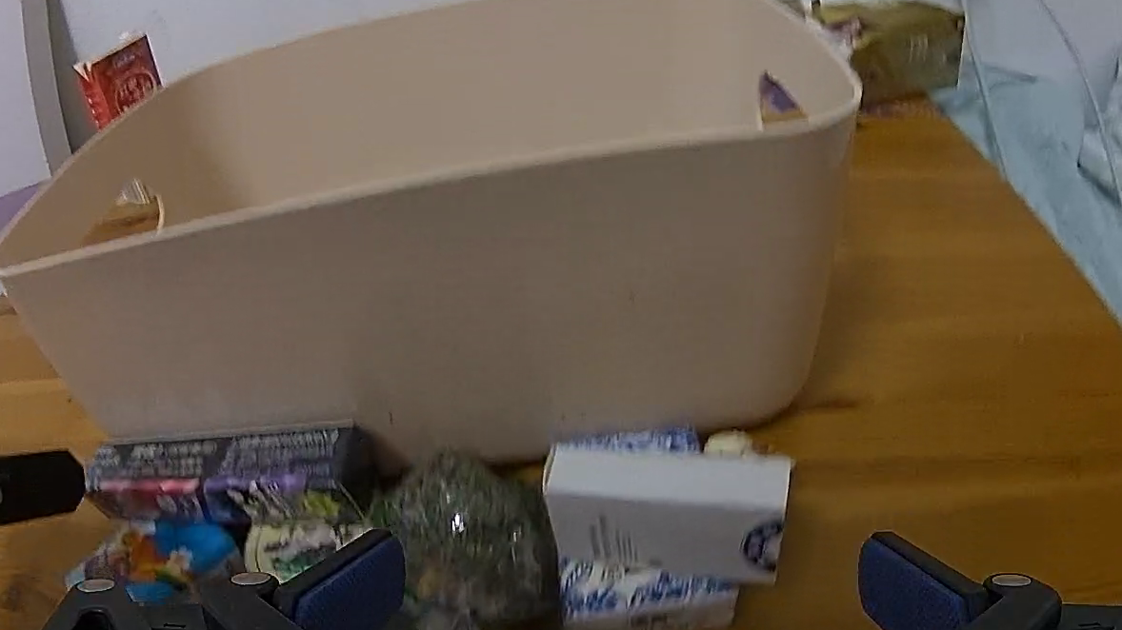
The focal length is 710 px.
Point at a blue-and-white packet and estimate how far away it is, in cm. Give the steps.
Pixel: (649, 595)
Edges: (563, 605), (735, 605)
Span in pixels = 735 − 563 = 172 px
Actual span ≈ 4.6 cm
Distance from the camera = focal length × actual span / span in pixels = 710 × 4.6 / 172 = 19.0 cm
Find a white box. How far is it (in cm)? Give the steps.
Pixel: (668, 509)
Edges: (548, 509), (784, 521)
Span in pixels = √((784 − 548)² + (521 − 509)²) = 236 px
Actual span ≈ 5.8 cm
Distance from the camera = focal length × actual span / span in pixels = 710 × 5.8 / 236 = 17.4 cm
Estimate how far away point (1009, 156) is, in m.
0.518
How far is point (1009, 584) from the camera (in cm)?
8.8
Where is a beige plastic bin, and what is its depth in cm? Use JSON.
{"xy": [458, 285], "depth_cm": 17.3}
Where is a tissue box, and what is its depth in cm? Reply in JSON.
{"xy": [896, 48], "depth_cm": 44.1}
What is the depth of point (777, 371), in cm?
22.3
